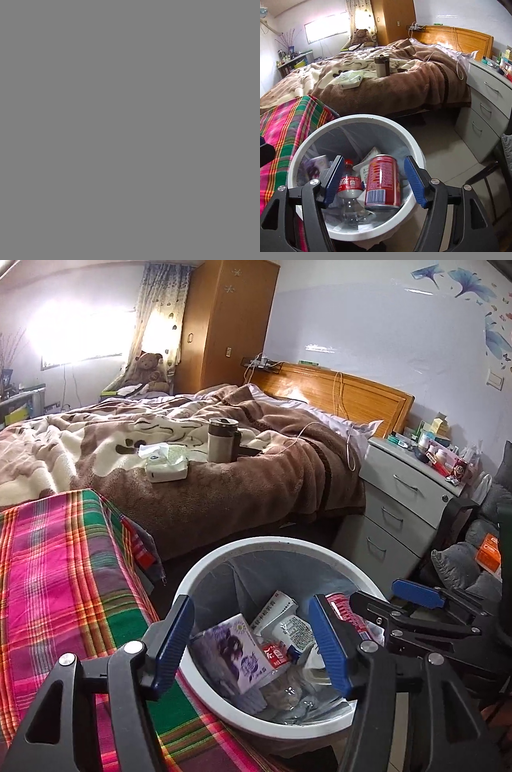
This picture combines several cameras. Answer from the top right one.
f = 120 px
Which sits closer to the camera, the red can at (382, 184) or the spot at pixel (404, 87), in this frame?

The red can at (382, 184).

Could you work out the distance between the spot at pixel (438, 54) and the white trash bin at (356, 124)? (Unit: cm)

76.8 cm.

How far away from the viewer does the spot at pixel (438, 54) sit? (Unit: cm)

66.0 cm.

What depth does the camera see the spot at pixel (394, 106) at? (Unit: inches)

22.5 in.

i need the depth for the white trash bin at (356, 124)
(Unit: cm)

26.1 cm.

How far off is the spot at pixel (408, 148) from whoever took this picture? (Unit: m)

0.202 m.

